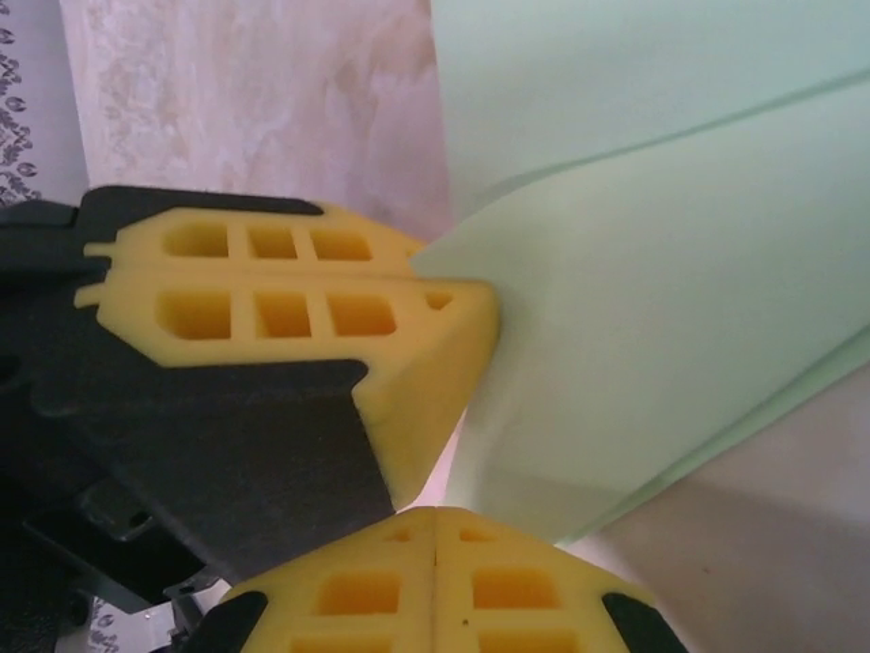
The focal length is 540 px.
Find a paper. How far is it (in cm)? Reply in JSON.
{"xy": [681, 279], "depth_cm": 7.2}
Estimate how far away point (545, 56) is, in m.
0.085
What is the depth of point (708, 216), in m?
0.069
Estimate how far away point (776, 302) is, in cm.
6.4
